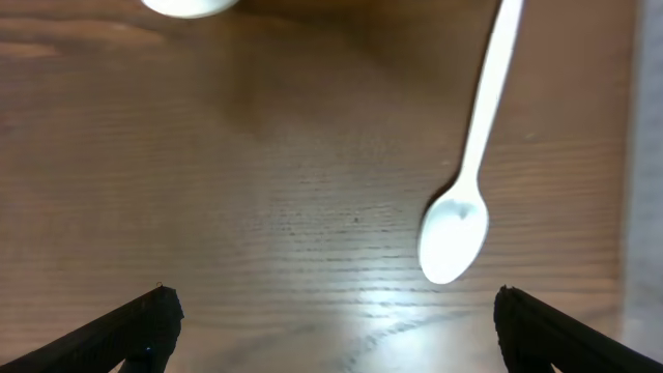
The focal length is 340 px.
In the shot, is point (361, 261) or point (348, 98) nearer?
point (348, 98)

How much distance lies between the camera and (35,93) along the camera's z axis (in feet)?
0.617

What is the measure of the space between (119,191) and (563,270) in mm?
278

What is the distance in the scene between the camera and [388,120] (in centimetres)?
19.0

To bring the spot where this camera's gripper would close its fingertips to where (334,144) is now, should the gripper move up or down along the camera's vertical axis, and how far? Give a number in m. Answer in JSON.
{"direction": "up", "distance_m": 0.058}

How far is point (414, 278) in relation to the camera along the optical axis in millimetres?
212

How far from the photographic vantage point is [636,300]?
21.5cm

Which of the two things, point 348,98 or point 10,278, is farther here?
point 10,278

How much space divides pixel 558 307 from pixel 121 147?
0.289m

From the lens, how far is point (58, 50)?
183mm

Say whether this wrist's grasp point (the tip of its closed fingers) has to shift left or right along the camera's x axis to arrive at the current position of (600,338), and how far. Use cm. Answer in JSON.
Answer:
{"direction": "right", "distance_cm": 5.1}

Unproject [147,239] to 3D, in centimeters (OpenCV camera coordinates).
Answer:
(-11.6, 3.3, 20.8)

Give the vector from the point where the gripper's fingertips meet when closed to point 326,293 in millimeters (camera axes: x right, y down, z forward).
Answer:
(-4, 35, 120)

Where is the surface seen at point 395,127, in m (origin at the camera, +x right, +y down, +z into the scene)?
(0.035, -0.033, 0.191)

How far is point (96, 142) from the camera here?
194 mm

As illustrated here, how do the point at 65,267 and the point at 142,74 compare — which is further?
the point at 65,267

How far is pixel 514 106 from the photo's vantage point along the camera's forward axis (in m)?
0.188

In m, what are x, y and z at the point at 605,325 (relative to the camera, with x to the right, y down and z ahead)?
(0.179, 0.091, 0.219)

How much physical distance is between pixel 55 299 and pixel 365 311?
202mm

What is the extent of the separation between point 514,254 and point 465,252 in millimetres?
32

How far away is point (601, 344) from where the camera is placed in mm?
61

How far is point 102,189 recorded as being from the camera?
20.1 centimetres

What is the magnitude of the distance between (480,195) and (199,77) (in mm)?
175

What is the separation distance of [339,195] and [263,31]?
0.327ft

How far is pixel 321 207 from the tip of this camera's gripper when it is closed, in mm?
109
